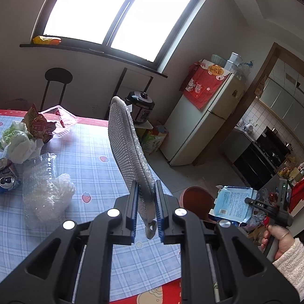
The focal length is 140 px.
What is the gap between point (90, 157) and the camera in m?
0.434

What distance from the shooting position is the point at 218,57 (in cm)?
125.2

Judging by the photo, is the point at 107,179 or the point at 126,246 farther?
the point at 107,179

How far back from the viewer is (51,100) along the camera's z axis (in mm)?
1032

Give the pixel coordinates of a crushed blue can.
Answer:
(5, 178)

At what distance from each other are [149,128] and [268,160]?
8.676 ft

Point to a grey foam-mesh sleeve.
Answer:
(126, 150)

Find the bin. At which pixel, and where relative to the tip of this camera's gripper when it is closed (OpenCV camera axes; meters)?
[196, 199], offset (0.222, 0.192, 0.510)

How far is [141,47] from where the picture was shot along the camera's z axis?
4.161ft

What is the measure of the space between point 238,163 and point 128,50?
9.995 feet

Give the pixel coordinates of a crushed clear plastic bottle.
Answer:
[44,187]

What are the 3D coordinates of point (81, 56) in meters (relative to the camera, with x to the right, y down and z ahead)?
(-0.591, -0.813, 0.906)

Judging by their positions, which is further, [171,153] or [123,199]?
[171,153]

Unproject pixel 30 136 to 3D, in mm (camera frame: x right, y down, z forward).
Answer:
(-332, -42, 287)

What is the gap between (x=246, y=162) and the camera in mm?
2692

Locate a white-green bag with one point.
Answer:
(19, 145)

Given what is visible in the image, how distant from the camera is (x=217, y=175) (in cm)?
233.0

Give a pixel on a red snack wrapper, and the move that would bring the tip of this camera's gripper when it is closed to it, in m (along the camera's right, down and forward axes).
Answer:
[37,126], offset (-0.286, -0.097, 0.148)

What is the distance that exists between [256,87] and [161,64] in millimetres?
1292

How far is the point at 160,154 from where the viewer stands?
1.944 metres

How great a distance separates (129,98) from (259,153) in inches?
111.58

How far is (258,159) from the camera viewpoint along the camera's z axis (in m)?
2.473

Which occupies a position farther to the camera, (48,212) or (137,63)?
(137,63)
